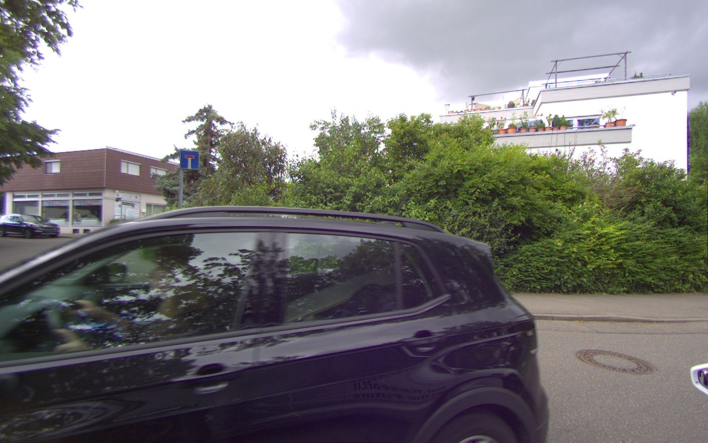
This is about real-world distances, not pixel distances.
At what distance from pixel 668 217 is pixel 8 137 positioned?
3274 centimetres

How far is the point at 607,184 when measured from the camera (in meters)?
9.94

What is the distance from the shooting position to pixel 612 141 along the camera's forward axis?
48.8ft

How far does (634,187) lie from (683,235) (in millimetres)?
1695

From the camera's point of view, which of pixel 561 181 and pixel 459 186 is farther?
pixel 561 181

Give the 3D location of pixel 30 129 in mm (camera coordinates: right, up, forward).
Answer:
(-21246, 5908, 23627)

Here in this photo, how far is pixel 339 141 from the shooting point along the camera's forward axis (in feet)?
35.9

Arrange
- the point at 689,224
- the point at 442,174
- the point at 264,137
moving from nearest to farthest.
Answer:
the point at 442,174, the point at 689,224, the point at 264,137

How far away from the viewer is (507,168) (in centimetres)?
854

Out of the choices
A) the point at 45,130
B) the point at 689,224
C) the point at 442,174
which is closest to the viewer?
the point at 442,174

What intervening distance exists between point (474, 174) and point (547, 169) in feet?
9.90

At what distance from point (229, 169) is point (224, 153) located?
5.12 ft

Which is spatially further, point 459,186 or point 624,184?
point 624,184

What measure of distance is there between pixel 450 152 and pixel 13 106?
82.9ft

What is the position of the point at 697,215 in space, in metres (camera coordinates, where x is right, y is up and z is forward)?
(8.66, 0.22, 9.24)

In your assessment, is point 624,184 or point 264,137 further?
point 264,137

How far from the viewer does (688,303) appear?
7578mm

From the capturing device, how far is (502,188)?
845 centimetres

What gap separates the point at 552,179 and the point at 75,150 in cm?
3661

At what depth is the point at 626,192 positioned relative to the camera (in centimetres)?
948

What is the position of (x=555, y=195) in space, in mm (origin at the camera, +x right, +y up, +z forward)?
(5135, 722, 9383)

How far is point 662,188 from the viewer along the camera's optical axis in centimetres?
893

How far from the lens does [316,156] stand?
11.2 m
